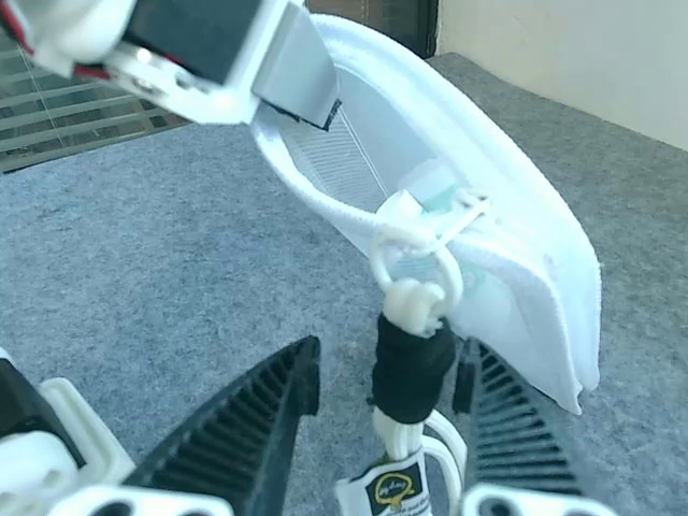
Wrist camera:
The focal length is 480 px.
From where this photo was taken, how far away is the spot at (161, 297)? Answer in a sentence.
That's 35.3 centimeters.
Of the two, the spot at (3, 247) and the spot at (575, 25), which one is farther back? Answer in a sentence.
That's the spot at (575, 25).
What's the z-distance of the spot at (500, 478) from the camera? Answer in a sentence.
It's 8.2 centimeters away.
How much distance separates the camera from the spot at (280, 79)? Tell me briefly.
Estimated at 13.1 centimeters.
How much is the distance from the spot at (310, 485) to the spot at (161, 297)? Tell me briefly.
Looks like 18.6 centimeters.
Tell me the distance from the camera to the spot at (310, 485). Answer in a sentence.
That's 23.6 centimeters.
